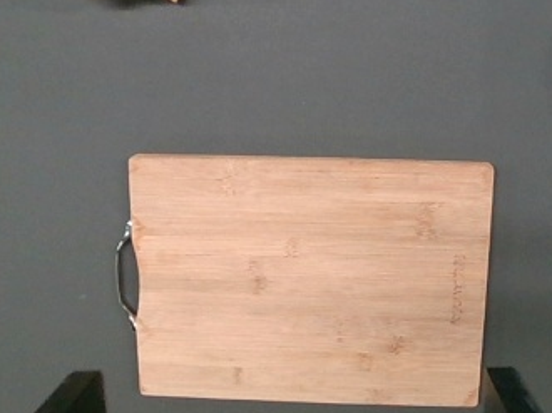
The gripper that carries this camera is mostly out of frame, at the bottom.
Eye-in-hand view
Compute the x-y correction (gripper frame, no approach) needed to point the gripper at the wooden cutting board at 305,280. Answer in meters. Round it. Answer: 0.02 m to the left and 0.08 m down
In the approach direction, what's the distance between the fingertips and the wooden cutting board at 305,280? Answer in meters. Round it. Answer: About 0.44 m
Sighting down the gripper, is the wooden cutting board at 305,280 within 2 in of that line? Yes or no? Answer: No
